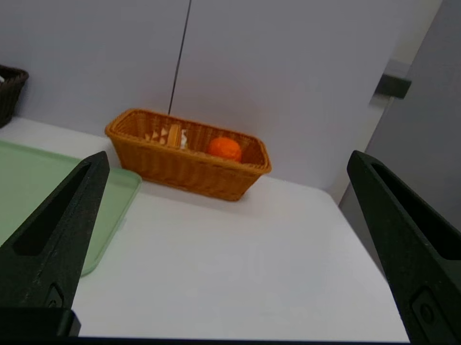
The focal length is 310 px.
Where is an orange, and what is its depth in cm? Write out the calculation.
Location: (224, 147)
Edge pixels: (209, 144), (241, 151)
Size in pixels = √((241 - 209)² + (151 - 144)²) = 33 px
Real size ≈ 6.3 cm
Depth = focal length · real size / size in pixels = 310 · 6.3 / 33 = 59.2 cm
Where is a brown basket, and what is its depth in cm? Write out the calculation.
Location: (199, 173)
Edge pixels: (107, 135), (262, 174)
Size in pixels = √((262 - 107)² + (174 - 135)²) = 160 px
Real size ≈ 25.9 cm
Depth = focal length · real size / size in pixels = 310 · 25.9 / 160 = 50.2 cm
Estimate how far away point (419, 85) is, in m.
0.656
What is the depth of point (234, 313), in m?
0.343
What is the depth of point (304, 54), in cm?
61.7
